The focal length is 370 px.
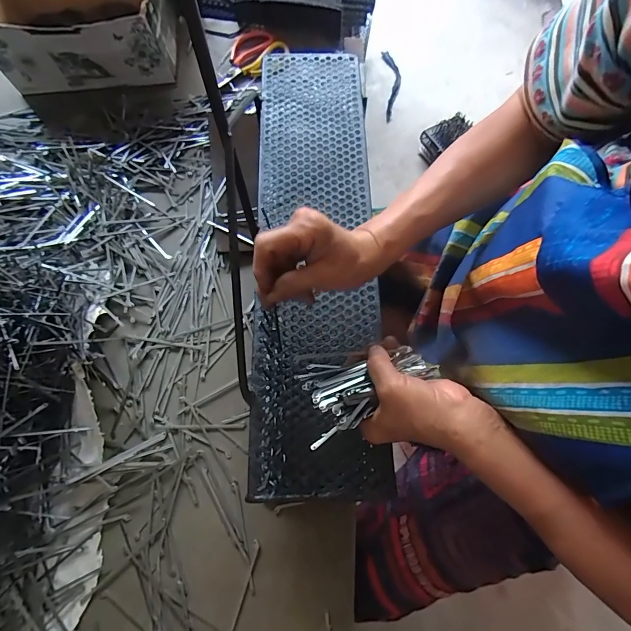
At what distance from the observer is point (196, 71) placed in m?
0.677

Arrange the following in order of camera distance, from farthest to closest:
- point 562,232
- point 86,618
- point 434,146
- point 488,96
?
point 488,96 → point 434,146 → point 86,618 → point 562,232

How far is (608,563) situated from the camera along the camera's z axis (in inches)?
10.27

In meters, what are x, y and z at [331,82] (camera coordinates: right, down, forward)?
(0.024, -0.342, 0.545)

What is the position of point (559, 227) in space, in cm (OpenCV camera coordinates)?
(14.0, -5.0, 21.3)

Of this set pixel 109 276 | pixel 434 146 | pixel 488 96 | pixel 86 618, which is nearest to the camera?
pixel 86 618

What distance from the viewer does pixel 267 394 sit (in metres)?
0.392

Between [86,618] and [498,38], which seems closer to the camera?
[86,618]

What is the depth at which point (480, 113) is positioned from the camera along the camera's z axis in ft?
4.628

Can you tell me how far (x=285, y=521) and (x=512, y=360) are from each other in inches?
11.95

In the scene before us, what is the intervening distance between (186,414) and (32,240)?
13.50 inches

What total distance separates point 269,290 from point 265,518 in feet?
0.911

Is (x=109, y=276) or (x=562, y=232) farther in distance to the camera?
(x=109, y=276)

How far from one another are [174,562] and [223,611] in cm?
7.4

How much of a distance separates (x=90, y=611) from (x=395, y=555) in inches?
13.30

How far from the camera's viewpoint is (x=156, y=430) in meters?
0.461

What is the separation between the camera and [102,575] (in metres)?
0.406

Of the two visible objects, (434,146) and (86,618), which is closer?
(86,618)

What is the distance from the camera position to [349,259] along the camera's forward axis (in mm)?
313

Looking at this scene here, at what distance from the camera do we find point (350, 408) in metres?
0.318

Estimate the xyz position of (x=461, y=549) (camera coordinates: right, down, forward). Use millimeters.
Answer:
(164, 262, 417)

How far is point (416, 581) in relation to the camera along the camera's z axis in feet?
1.397

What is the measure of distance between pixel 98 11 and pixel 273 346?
77.4cm
